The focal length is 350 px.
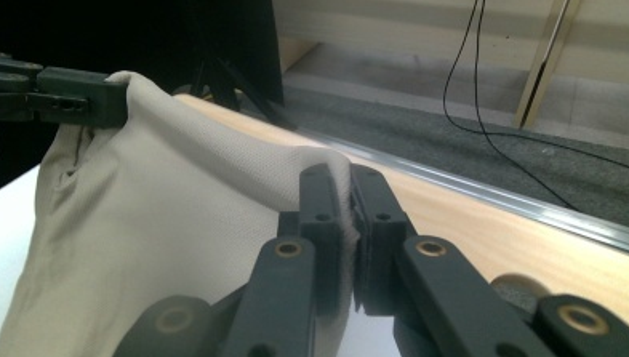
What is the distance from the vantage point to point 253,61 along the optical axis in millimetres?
1359

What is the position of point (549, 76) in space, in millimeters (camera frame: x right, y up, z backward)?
(790, 345, -1173)

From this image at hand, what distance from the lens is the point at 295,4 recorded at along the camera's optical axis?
142.6cm

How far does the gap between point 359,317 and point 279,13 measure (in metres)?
1.496

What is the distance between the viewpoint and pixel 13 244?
0.347 meters

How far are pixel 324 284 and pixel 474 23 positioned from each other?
1317 mm

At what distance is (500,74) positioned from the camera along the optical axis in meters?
1.632

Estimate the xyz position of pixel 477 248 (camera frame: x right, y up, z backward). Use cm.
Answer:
(14.5, -6.3, -31.2)

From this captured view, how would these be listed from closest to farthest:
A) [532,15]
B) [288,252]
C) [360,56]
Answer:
[288,252] < [532,15] < [360,56]

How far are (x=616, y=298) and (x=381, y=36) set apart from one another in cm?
124.9

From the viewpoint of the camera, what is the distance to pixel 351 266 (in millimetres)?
84

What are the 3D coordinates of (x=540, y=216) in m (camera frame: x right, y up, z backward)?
(0.689, -0.117, -1.072)

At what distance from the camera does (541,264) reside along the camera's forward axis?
0.295 metres

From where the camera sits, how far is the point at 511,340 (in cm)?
4.8

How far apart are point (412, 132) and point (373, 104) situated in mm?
252

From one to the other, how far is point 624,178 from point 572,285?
1.181 metres

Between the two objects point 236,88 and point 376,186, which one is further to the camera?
point 236,88

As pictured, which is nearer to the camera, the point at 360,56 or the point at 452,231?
the point at 452,231

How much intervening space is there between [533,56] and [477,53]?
0.561ft

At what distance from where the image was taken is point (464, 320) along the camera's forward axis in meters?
0.051

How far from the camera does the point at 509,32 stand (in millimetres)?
1141

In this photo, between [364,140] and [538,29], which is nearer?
[538,29]

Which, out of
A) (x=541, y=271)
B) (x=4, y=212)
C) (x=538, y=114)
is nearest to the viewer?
(x=541, y=271)
